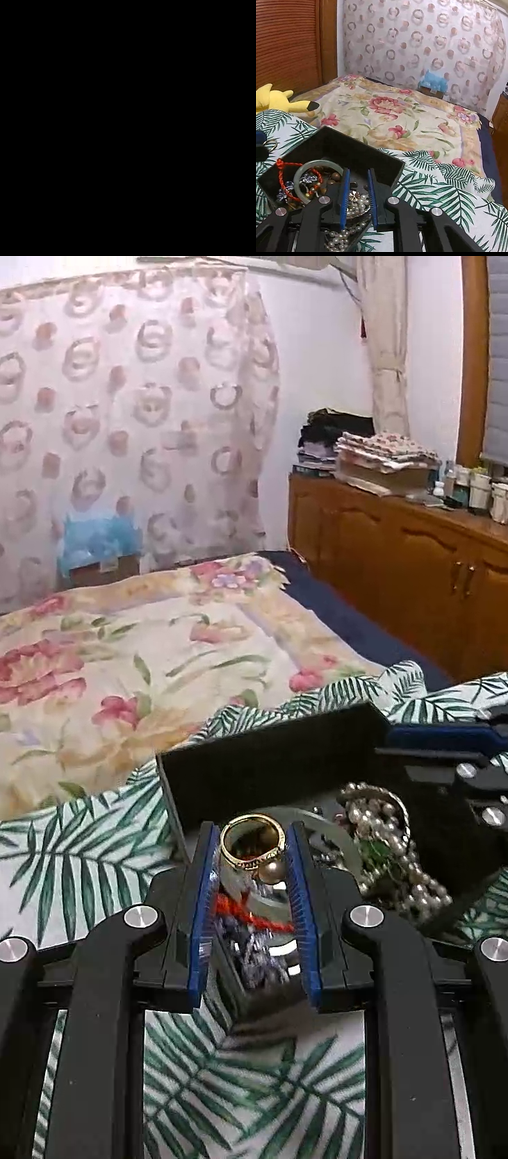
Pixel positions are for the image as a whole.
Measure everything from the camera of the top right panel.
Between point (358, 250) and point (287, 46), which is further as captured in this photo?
point (287, 46)

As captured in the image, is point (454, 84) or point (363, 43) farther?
point (363, 43)

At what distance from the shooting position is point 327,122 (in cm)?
72.9

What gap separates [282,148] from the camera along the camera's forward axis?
21.8 cm

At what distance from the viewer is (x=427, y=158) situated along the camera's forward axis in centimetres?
53.2

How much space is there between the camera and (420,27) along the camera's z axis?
1452mm

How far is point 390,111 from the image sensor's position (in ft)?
3.124

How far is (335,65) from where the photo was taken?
2.097 metres

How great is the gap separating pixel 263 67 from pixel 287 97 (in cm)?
30.4

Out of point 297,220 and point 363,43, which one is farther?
point 363,43

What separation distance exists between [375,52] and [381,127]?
1506mm

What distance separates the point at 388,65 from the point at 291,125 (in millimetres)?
1847

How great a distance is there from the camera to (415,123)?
2.869ft

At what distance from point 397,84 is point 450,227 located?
80.62 inches

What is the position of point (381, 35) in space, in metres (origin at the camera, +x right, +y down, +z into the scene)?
(0.048, -1.250, 1.672)

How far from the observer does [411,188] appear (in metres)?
0.191

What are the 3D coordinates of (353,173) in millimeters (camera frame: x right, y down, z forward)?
(-41, 69, 195)
